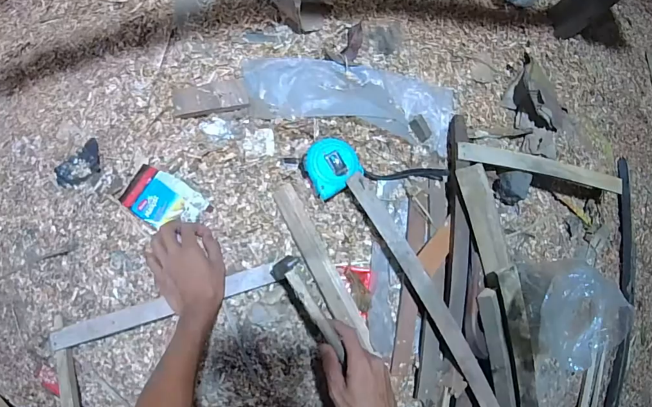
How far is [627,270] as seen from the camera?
65.5 centimetres

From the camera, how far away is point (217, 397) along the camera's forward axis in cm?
48.5

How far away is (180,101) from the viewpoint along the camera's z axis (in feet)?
1.80

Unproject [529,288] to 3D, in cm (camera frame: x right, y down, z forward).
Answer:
(30.9, 11.5, 53.2)

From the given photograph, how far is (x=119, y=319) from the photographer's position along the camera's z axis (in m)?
0.45

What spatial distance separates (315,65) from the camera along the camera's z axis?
0.59 m

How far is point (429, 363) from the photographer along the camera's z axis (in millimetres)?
541

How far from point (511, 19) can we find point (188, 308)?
77.6 cm

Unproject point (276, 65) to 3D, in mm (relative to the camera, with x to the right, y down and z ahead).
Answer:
(-71, -216, 586)

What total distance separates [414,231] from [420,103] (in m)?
0.22

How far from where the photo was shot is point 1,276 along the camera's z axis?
44.2 centimetres

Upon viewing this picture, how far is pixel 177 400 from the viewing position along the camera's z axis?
0.975ft

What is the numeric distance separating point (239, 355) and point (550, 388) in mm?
555

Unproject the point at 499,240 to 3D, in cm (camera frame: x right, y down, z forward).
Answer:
(25.1, 4.5, 53.0)

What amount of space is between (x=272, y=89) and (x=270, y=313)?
33.2cm

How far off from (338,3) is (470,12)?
0.866 ft

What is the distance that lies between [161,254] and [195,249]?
0.05m

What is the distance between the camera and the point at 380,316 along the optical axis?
553 millimetres
